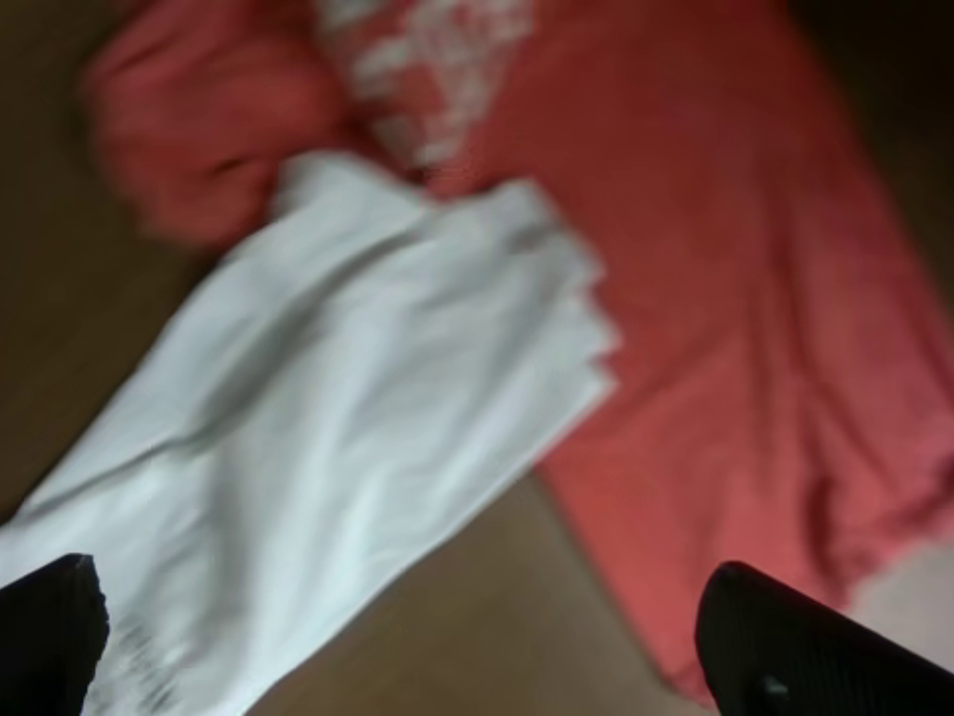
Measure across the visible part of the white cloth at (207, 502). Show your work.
Actual size ≈ 15.8 cm
Edges: (114, 402), (331, 635)
Size in pixels = √((331 - 114)² + (635 - 402)²) = 318 px
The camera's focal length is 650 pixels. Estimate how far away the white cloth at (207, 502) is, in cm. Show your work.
Depth = focal length · actual size / size in pixels = 650 · 15.8 / 318 = 32.3 cm
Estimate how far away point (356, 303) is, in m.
0.302
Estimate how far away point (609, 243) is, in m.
0.334
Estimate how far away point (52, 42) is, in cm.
31.0
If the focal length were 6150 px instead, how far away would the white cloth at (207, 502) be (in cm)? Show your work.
Depth = focal length · actual size / size in pixels = 6150 · 15.8 / 318 = 305.6 cm
